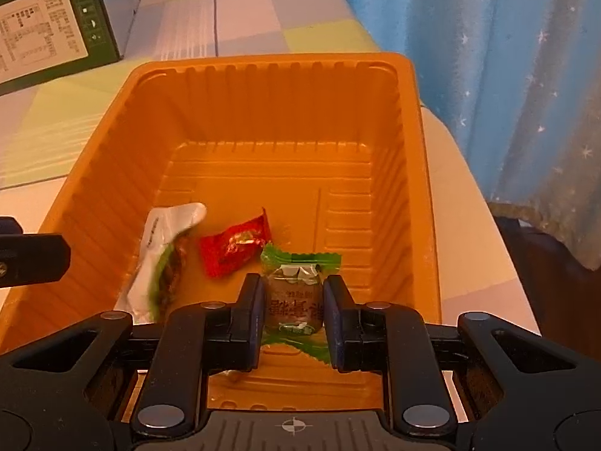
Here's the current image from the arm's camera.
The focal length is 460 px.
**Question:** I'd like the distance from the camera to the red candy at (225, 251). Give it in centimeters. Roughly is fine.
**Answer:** 27

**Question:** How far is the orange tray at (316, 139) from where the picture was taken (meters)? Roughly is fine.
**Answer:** 0.35

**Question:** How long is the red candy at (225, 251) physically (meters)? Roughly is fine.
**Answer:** 0.05

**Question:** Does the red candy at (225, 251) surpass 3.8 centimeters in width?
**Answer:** no

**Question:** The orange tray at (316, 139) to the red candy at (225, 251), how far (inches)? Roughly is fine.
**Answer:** 5

